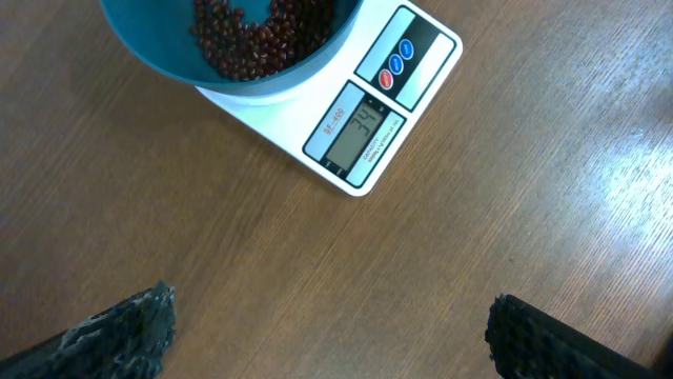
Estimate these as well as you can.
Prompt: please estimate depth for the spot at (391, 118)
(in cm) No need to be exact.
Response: Around 27 cm.

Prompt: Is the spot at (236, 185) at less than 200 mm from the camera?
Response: nope

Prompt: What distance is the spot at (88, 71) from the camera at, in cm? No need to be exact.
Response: The spot at (88, 71) sits about 31 cm away.

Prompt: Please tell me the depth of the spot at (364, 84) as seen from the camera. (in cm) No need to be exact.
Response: About 27 cm from the camera.

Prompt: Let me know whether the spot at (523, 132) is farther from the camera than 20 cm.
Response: yep

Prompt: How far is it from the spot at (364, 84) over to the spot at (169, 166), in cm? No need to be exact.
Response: They're about 18 cm apart.

